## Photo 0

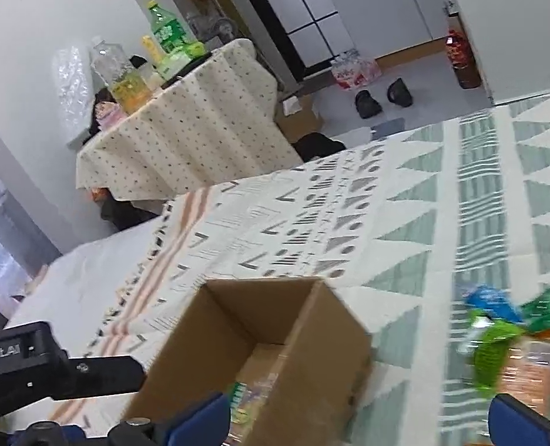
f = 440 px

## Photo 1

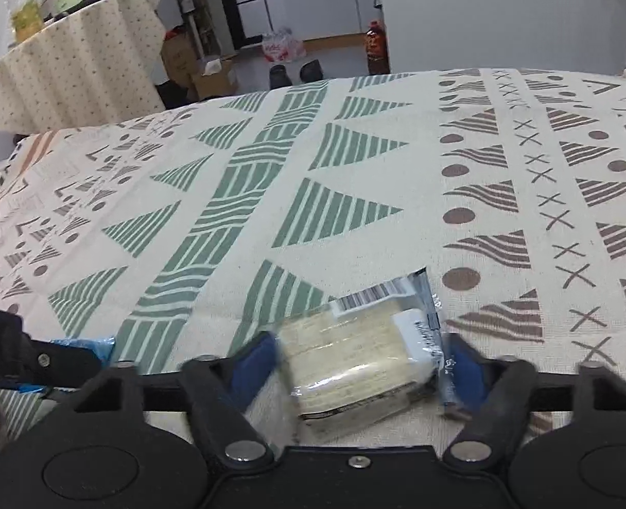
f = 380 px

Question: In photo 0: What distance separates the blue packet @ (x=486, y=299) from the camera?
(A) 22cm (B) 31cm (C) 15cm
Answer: (B)

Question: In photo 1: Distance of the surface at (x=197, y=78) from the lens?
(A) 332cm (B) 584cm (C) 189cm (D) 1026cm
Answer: (C)

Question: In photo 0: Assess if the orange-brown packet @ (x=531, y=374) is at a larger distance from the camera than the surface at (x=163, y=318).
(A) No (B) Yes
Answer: (A)

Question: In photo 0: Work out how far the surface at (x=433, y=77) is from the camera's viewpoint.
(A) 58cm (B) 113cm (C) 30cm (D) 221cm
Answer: (D)

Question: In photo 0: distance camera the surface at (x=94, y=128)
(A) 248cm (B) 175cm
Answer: (B)

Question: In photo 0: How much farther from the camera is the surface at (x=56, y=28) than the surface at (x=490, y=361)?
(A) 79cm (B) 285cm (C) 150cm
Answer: (C)

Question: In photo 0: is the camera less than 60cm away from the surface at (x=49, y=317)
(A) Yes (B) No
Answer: (B)

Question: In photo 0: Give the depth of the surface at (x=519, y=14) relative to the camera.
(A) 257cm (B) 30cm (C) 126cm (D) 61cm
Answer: (C)

